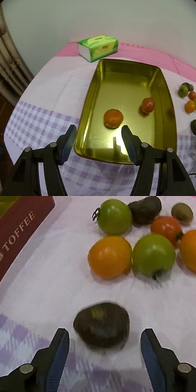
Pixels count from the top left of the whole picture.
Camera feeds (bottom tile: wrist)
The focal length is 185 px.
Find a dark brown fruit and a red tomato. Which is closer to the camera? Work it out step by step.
Dark brown fruit: pixel (102, 329), depth: about 11.3 cm
Red tomato: pixel (166, 227), depth: about 16.0 cm
Compare the depths: 11.3 < 16.0
Closer: dark brown fruit
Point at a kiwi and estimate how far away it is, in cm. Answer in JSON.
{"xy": [182, 212], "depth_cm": 17.8}
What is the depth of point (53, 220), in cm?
22.0
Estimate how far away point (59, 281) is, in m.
0.17
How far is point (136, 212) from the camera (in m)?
0.18
